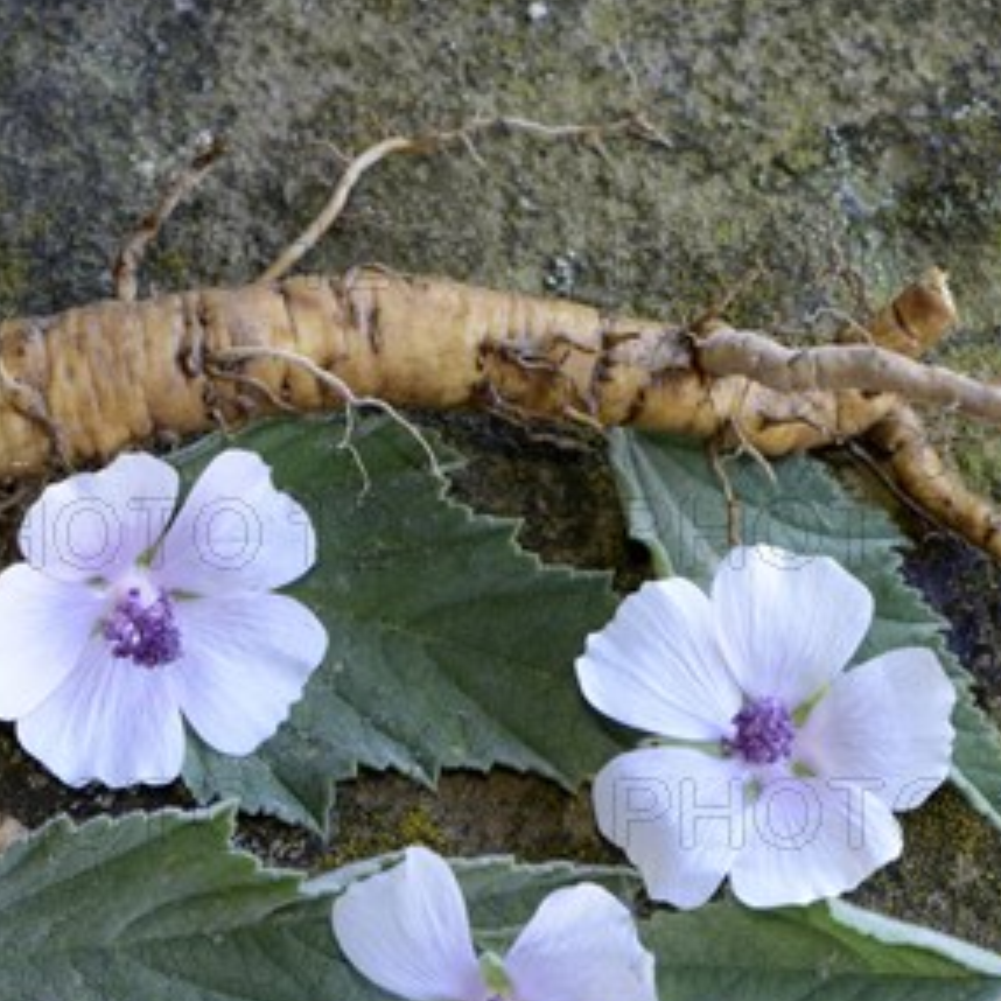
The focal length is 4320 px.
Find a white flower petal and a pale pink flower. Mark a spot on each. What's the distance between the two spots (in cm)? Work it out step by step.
White flower petal: at (810, 845), depth: about 44.9 cm
Pale pink flower: at (764, 733), depth: about 45.2 cm
Offset in the image plane: about 1.2 cm
Depth offset = 45.2 - 44.9 = 0.3 cm
Distance = sqrt(offset in the image plane^2 + depth offset^2) = sqrt(1.2^2 + 0.3^2) = 1.2 cm
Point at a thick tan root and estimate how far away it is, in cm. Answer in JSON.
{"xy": [323, 362], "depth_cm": 47.2}
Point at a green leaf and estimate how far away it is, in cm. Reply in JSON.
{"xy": [169, 964], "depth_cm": 44.8}
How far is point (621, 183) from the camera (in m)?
0.498
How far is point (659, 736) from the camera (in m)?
0.454
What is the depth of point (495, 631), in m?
0.463
